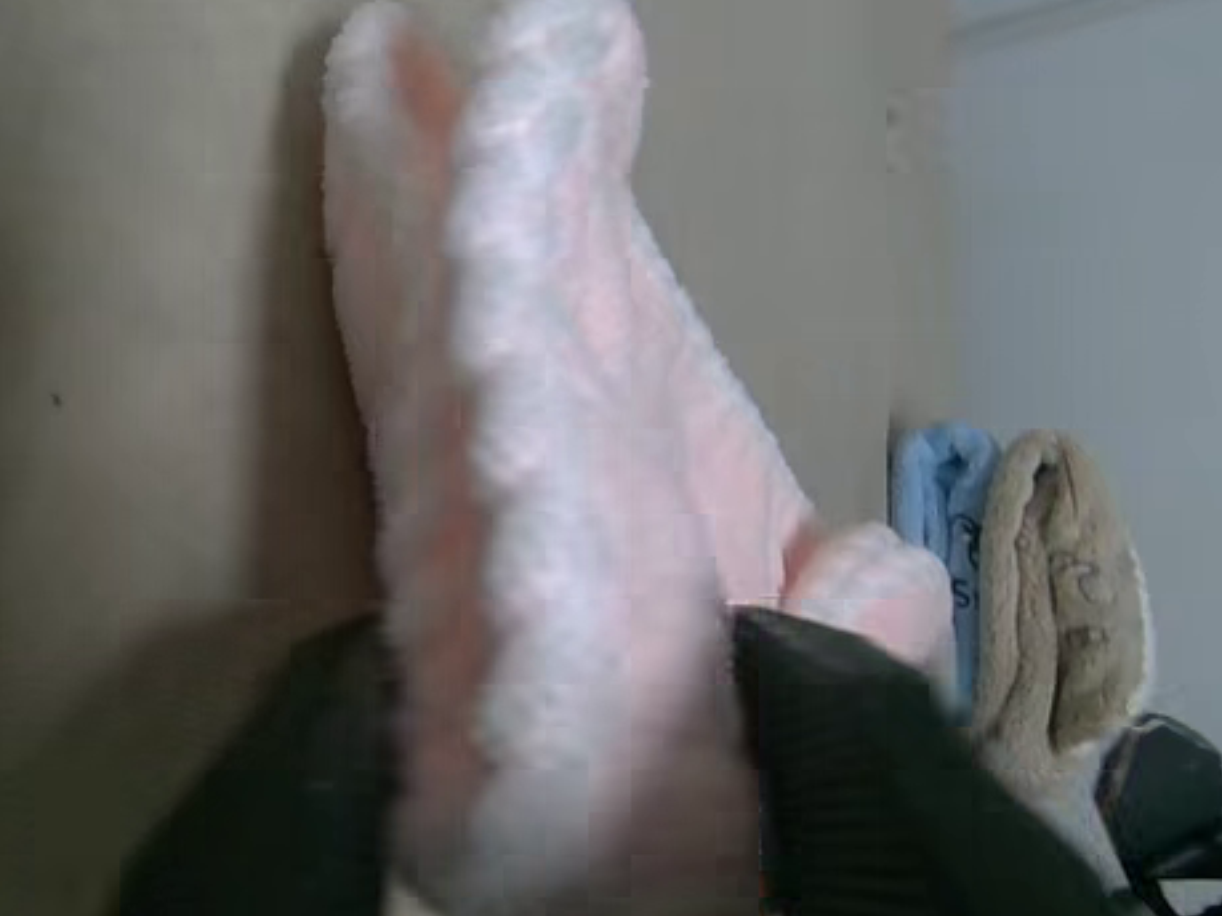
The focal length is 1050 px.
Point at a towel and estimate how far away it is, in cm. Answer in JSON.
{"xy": [1066, 616], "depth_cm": 47.0}
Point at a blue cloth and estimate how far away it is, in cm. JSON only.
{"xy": [943, 464], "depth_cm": 50.2}
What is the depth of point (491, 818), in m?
0.077
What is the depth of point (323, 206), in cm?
11.2
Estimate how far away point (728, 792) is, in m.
0.085
